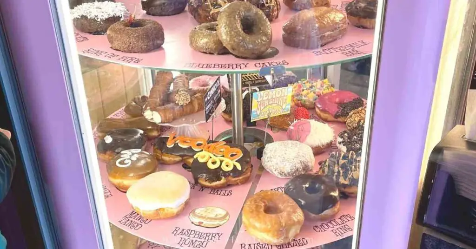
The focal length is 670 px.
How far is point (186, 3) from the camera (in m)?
1.201
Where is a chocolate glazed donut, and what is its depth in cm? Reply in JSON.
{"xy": [314, 195], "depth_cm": 110.3}
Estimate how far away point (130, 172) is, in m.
1.146
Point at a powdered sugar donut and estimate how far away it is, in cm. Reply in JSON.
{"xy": [287, 158], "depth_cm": 115.3}
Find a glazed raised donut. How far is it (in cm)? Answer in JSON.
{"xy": [272, 217], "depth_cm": 106.1}
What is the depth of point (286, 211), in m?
1.076
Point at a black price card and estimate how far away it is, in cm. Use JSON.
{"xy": [212, 99], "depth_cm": 119.1}
